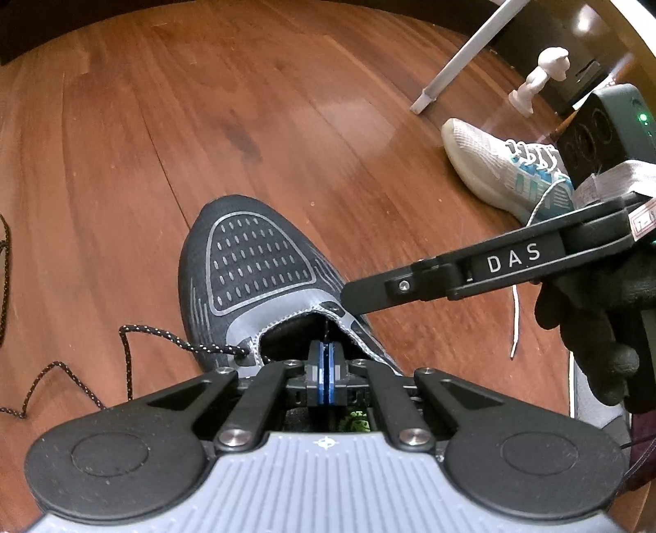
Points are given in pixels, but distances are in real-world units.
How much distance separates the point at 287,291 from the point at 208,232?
5.5 cm

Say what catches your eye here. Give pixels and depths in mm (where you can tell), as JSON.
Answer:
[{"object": "white furniture leg", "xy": [463, 53], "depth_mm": 276}, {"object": "speckled black lace", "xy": [164, 334]}, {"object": "dark shoe", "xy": [254, 263], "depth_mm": 156}, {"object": "small white figurine", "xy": [540, 74], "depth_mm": 511}, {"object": "wooden floor", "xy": [254, 107], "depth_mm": 288}]

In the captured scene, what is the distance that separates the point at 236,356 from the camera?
0.436ft

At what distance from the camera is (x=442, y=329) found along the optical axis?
25.4 cm

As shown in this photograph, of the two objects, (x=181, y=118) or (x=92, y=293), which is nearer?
(x=92, y=293)

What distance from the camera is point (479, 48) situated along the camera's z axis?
0.260 meters

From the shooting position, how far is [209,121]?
0.857 feet

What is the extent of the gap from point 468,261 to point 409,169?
0.805 feet

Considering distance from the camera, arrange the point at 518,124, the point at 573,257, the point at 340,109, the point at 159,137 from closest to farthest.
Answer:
the point at 573,257, the point at 159,137, the point at 340,109, the point at 518,124

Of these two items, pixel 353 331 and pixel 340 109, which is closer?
pixel 353 331

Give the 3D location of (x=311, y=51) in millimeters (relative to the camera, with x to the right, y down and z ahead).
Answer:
(-21, -339, 380)

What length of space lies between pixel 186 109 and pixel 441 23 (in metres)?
1.037

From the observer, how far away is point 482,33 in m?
0.240

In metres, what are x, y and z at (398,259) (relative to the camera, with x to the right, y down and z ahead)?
(0.065, -0.012, 0.267)

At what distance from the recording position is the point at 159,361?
0.567ft

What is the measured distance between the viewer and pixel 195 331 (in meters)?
0.143

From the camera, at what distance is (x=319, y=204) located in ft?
0.860

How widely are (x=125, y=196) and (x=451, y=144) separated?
0.347 meters
